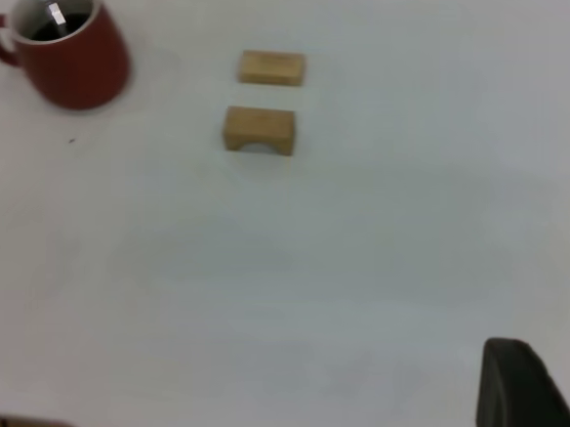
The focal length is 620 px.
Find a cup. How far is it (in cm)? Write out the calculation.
Location: (75, 53)
Edges: (24, 70), (113, 21)
Span in pixels = sqrt((113 - 24)**2 + (70 - 21)**2) = 102 px
Actual span ~ 8.6 cm
Depth = focal length * actual span / span in pixels = 620 * 8.6 / 102 = 52.3 cm
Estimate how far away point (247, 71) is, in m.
0.583
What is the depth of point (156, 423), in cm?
44.1
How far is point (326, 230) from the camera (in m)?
0.516
